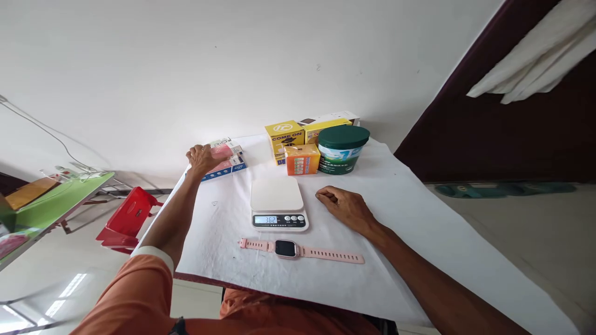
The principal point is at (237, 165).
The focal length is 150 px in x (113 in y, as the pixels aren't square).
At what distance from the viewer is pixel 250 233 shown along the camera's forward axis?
14.42 inches

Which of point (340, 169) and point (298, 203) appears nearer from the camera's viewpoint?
point (298, 203)

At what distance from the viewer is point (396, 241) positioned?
25.2 centimetres

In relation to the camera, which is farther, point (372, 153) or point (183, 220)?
point (372, 153)

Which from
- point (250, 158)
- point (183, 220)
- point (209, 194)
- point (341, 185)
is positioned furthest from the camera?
point (250, 158)

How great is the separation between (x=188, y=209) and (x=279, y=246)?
220 mm

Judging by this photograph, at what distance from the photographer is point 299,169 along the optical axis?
0.454m

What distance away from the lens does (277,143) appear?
451 mm

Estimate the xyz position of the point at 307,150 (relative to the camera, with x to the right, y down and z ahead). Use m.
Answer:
(0.194, -0.055, 0.413)

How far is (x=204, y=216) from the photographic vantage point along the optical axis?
440mm

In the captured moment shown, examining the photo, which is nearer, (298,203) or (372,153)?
(298,203)

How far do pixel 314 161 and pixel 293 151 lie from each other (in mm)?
68

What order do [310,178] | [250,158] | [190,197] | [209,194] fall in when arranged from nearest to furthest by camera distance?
[190,197] < [310,178] < [209,194] < [250,158]

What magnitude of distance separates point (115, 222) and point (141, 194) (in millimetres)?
247

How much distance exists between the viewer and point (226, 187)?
513 mm

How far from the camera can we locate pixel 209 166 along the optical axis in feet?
1.390

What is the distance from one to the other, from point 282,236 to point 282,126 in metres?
0.395

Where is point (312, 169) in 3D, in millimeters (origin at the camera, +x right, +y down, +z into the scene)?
(227, 13, 445)

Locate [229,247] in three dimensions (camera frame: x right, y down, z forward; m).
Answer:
(-0.018, 0.254, 0.353)

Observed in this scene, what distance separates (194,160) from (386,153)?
578mm

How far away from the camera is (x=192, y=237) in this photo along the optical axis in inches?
15.60

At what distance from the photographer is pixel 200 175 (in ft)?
1.282

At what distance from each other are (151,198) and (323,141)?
1165 mm
